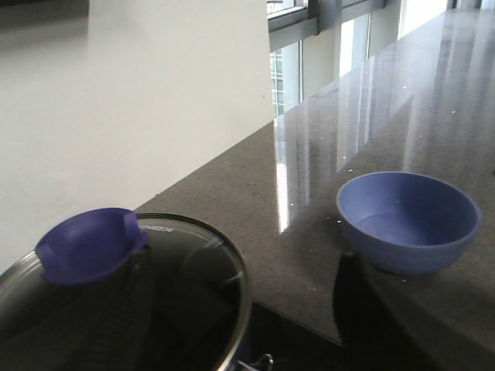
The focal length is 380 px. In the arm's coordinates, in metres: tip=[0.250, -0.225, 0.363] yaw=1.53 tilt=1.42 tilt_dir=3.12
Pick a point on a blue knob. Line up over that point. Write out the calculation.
Blue knob: at (89, 244)
Going straight down, the gripper lands: below the image
Gap right in the image ≈ -0.102 m
Gap up in the image ≈ 0.098 m
Image right, in the arm's axes = (cos(yaw), sin(yaw)) = (cos(1.53), sin(1.53)) = (0.041, 0.999)
Image up, in the arm's axes = (-sin(yaw), cos(yaw)) = (-0.999, 0.041)
Move = gap right × image right + gap up × image up = -0.102 × (0.041, 0.999) + 0.098 × (-0.999, 0.041) = (-0.102, -0.098) m
Goal = tip + move = (0.250, -0.225) + (-0.102, -0.098) = (0.148, -0.323) m
Distance to move = √((-0.102)² + (-0.098)²) = 0.141 m
Lined up before moving (within 0.02 m)? 0.141 ≥ 0.02, so no
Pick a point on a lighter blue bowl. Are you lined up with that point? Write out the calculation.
Lighter blue bowl: at (409, 221)
Going straight down, the gripper lands: below the image
Gap right in the image ≈ 0.189 m
Gap up in the image ≈ 0.311 m
Image right, in the arm's axes = (cos(yaw), sin(yaw)) = (cos(1.53), sin(1.53)) = (0.041, 0.999)
Image up, in the arm's axes = (-sin(yaw), cos(yaw)) = (-0.999, 0.041)
Move = gap right × image right + gap up × image up = 0.189 × (0.041, 0.999) + 0.311 × (-0.999, 0.041) = (-0.303, 0.202) m
Goal = tip + move = (0.250, -0.225) + (-0.303, 0.202) = (-0.053, -0.023) m
Distance to move = √((-0.303)² + 0.202²) = 0.364 m
Lined up (within 0.02 m)? 0.364 ≥ 0.02, so no
